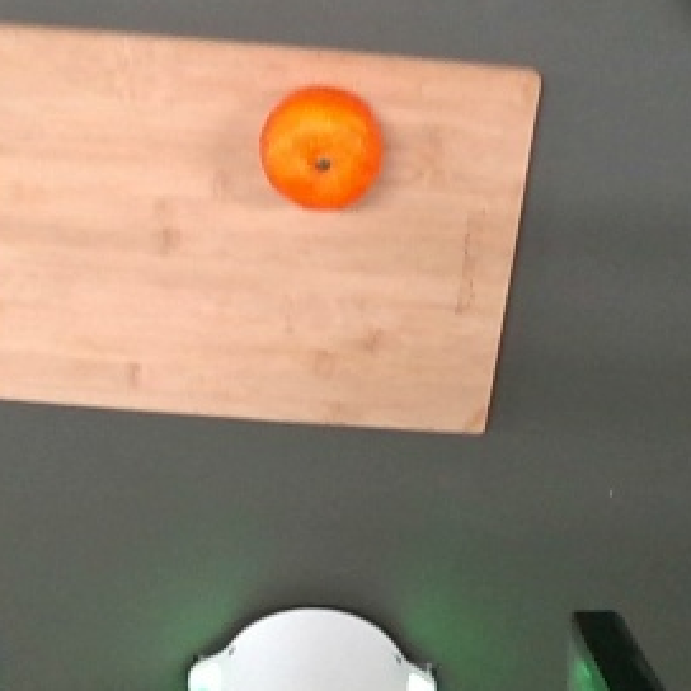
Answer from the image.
Q1. How wide is the orange near (x=321, y=135) where the fingers would close on it?
a. 0.8 inches b. 2.6 inches c. 1.4 inches
A1. b

Q2. Along the viewing direction, how far away is the orange near (x=321, y=135)?
a. 10.9 inches b. 38.2 inches c. 5.9 inches d. 20.5 inches
A2. d

Q3. What is the depth value of the wooden cutting board near (x=151, y=280)?
a. 49.7 inches b. 24.1 inches
A3. b

